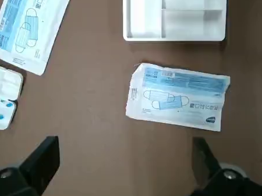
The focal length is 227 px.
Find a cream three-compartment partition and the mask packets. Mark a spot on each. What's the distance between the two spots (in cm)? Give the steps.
Cream three-compartment partition: pixel (144, 8), depth ≈ 54.6 cm
Mask packets: pixel (178, 96), depth ≈ 55.9 cm
Gap in the image plane ≈ 23.1 cm
Depth gap = 55.9 − 54.6 = 1.3 cm
Straight-line distance = √(gap in the image plane² + depth gap²) = √(23.1² + 1.3²) = 23.1 cm
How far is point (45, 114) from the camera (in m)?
0.583
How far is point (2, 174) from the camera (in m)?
0.096
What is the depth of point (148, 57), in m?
0.562
